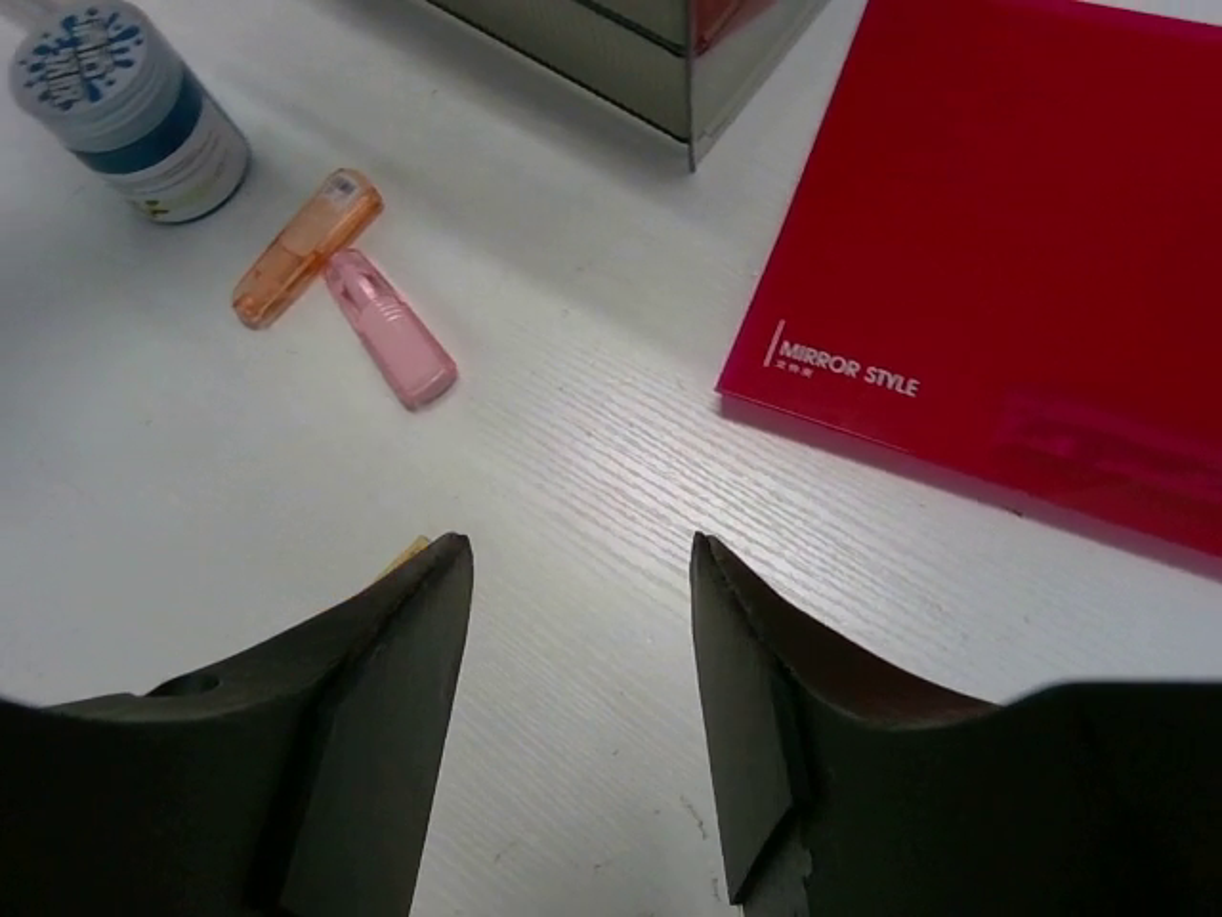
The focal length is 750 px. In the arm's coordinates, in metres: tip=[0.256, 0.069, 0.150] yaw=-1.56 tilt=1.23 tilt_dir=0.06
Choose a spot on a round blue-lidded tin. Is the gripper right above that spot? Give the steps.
Round blue-lidded tin: pixel (96, 75)
Spot straight below the gripper: (635, 637)
Error right in the image ≈ -0.216 m
Error up in the image ≈ 0.216 m
Image right, in the arm's axes = (cos(yaw), sin(yaw)) = (cos(-1.56), sin(-1.56)) = (0.011, -1.000)
Image up, in the arm's axes = (-sin(yaw), cos(yaw)) = (1.000, 0.011)
Move = error right · image right + error up · image up = -0.216 · (0.011, -1.000) + 0.216 · (1.000, 0.011) = (0.214, 0.218) m
Goal = tip + move = (0.256, 0.069) + (0.214, 0.218) = (0.470, 0.287) m
Length of the move = √(0.214² + 0.218²) = 0.305 m
Lined up (within 0.02 m)? 0.305 ≥ 0.02, so no
